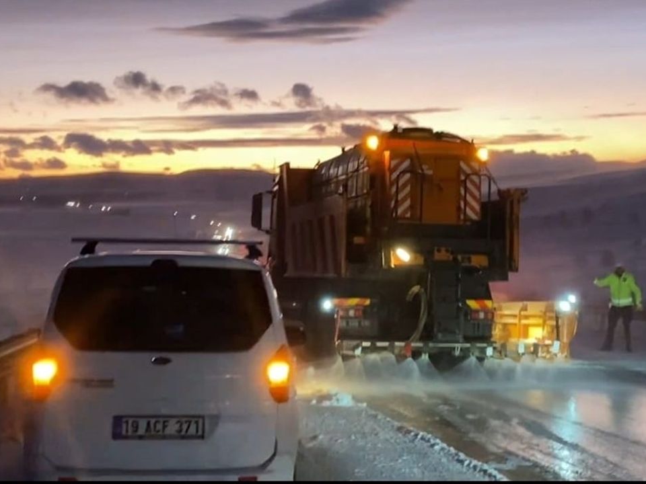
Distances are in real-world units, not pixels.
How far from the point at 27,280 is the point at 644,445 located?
137 ft

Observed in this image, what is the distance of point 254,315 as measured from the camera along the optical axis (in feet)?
26.3

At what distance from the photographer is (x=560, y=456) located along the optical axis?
1095 centimetres

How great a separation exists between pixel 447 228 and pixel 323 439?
7.56 metres

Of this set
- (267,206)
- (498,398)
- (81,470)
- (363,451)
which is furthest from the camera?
(267,206)

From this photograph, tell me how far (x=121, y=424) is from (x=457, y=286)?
35.6 feet

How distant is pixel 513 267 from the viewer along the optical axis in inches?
728

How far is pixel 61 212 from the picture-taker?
2854 inches

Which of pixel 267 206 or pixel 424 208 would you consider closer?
pixel 424 208

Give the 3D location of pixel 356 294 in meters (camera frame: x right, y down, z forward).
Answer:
(0.50, 0.78, 18.67)

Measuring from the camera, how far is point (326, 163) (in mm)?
22915

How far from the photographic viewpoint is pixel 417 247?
18.2 m

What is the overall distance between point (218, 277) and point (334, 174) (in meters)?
13.9

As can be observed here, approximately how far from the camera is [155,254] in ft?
26.7

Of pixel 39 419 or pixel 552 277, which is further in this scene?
pixel 552 277

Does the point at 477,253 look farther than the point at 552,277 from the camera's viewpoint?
No

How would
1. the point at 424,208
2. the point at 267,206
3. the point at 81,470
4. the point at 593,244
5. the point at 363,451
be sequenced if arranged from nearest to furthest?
the point at 81,470, the point at 363,451, the point at 424,208, the point at 267,206, the point at 593,244

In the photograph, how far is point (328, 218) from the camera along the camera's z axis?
20.0 m

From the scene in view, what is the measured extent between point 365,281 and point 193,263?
35.8ft

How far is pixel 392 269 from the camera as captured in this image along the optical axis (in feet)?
59.4

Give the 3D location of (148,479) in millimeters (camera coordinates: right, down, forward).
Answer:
(-1037, 1414, 7575)

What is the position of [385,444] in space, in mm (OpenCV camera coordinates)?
(562, 1827, 11449)

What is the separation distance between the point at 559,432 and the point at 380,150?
727 centimetres
